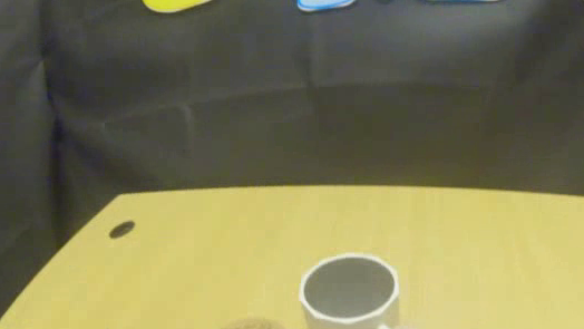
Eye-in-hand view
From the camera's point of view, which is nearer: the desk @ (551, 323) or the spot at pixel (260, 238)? desk @ (551, 323)
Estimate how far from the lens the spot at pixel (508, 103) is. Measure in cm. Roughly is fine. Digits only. 53
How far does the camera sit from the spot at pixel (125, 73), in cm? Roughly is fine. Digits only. 78
